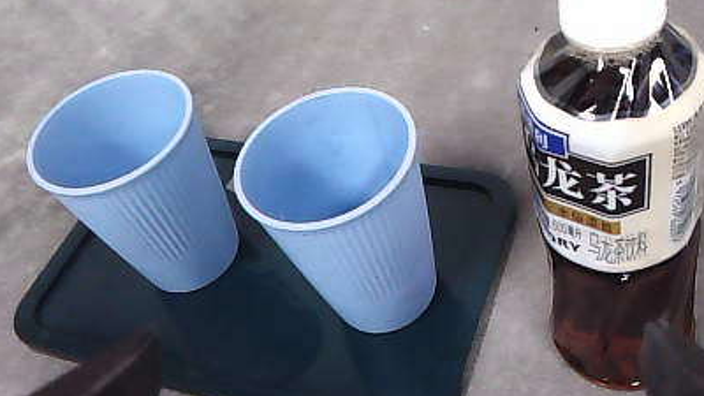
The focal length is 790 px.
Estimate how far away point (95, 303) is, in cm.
44.9
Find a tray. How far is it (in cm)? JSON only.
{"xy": [252, 340], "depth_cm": 41.2}
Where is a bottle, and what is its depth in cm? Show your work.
Position in the image: (616, 85)
Edge pixels: (528, 158), (701, 171)
Span in the image = sqrt((701 - 528)^2 + (171 - 158)^2) = 173 px
Physical span ≈ 5.6 cm
Distance from the camera = focal length * physical span / span in the image = 790 * 5.6 / 173 = 25.6 cm
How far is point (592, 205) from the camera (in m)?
0.263
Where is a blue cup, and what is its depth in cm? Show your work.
Position in the image: (118, 150)
Edge pixels: (68, 97), (237, 244)
Span in the image = sqrt((237 - 68)^2 + (244 - 97)^2) = 224 px
Physical span ≈ 11.8 cm
Distance from the camera = focal length * physical span / span in the image = 790 * 11.8 / 224 = 41.6 cm
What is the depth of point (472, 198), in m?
0.445
